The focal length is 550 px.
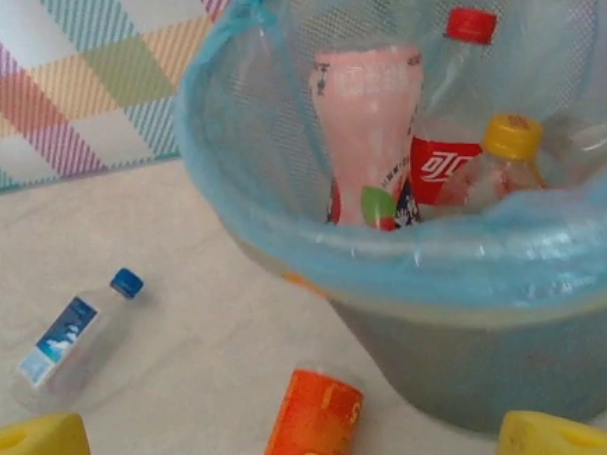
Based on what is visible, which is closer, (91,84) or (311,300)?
(311,300)

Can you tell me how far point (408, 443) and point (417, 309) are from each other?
0.248 m

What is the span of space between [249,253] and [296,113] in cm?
12.0

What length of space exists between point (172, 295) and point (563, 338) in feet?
1.388

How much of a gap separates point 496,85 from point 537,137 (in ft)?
0.245

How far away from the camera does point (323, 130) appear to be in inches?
13.48

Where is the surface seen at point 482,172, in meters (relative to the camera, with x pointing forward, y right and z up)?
(0.343, 0.110, 0.034)

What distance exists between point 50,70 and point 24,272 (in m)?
0.260

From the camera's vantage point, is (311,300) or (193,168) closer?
(193,168)

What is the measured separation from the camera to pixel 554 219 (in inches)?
6.43

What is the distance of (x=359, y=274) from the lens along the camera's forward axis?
0.642ft

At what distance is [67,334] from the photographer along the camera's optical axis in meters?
0.526

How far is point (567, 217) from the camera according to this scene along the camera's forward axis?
0.162 m

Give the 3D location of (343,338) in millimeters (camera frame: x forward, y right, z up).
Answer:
(487, 36, -98)

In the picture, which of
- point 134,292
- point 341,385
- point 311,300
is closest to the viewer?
point 341,385

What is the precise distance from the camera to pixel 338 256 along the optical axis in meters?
0.195

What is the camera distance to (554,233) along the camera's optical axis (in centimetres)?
16.1

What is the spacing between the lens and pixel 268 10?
12.43 inches

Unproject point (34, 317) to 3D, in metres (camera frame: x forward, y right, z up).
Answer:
(0.639, -0.322, -0.108)

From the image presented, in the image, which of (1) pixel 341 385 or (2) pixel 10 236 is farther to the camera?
(2) pixel 10 236

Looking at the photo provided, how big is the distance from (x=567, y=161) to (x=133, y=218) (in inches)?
20.29

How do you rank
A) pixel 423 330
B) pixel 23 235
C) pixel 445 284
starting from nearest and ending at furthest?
pixel 445 284 < pixel 423 330 < pixel 23 235

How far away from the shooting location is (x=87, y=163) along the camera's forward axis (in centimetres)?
80.0
